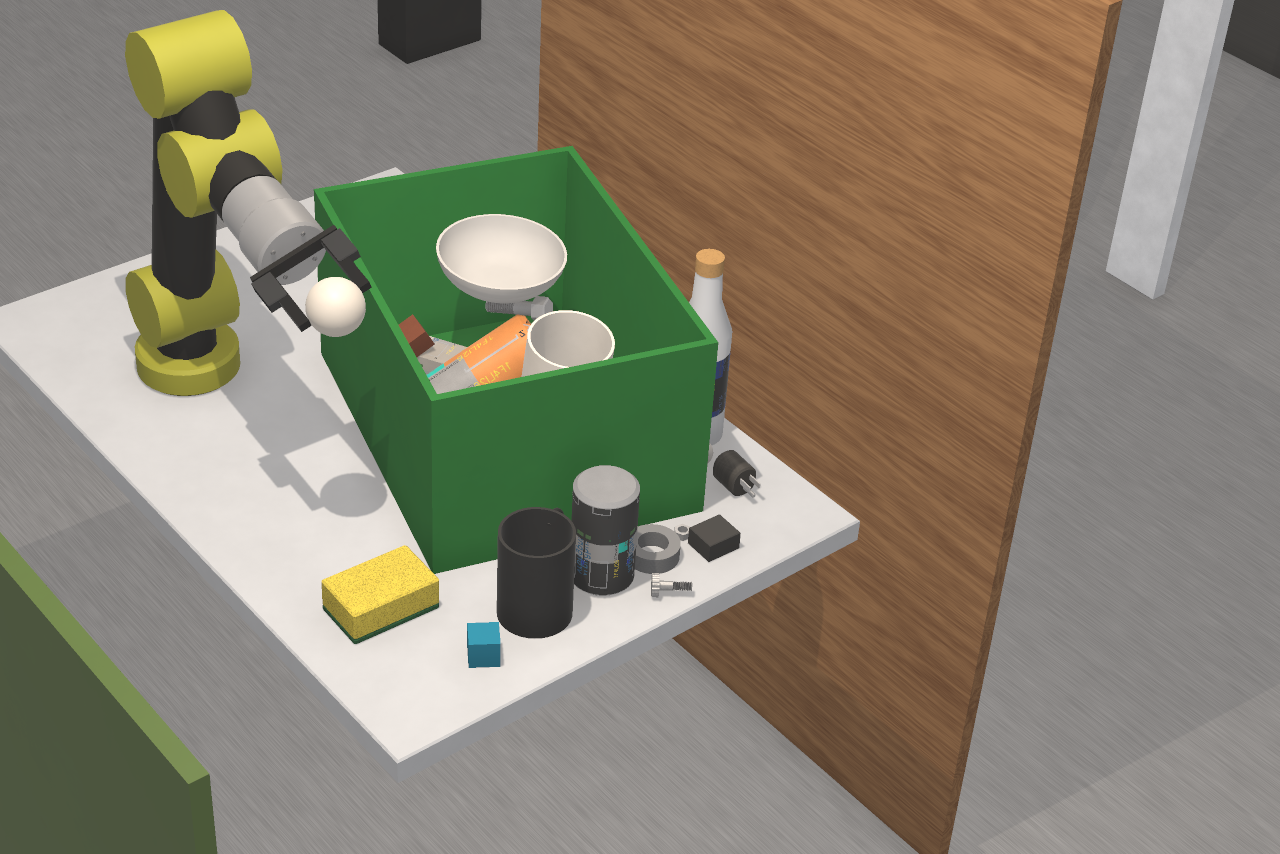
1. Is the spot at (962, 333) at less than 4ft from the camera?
no
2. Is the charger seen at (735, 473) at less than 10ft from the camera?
yes
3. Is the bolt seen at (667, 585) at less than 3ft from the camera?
no
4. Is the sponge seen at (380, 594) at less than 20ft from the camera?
yes
